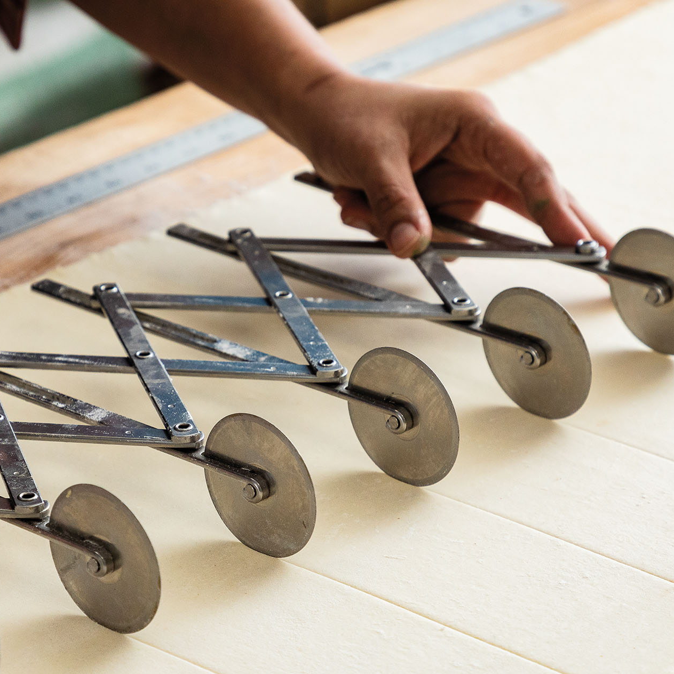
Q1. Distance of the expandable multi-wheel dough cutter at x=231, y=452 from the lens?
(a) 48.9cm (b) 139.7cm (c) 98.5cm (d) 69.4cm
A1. d

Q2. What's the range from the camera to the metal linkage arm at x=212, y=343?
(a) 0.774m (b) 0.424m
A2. a

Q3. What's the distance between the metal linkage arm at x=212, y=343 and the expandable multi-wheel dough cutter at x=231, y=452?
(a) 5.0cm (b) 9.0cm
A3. b

